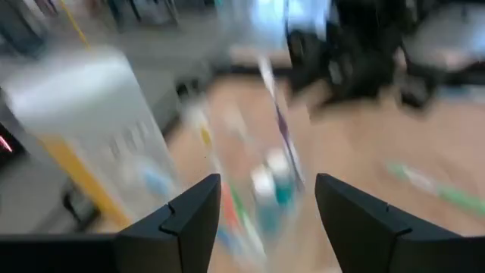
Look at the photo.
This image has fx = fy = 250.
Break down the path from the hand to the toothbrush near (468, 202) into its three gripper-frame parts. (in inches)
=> That's 10.7 in right, 4.8 in down and 6.5 in forward.
